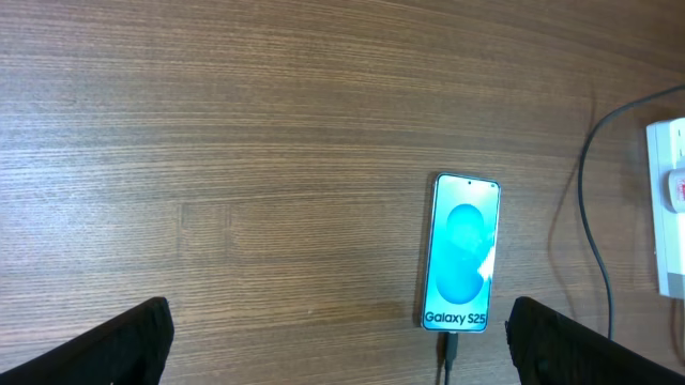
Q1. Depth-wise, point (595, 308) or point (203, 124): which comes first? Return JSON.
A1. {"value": "point (203, 124)"}

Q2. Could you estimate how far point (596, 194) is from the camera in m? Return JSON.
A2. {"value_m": 0.386}

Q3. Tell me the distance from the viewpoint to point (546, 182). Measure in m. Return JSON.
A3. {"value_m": 0.367}

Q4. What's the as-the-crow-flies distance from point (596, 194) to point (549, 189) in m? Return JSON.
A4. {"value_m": 0.067}

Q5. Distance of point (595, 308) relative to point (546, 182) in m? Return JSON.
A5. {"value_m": 0.154}

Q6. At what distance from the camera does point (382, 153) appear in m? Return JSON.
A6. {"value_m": 0.318}

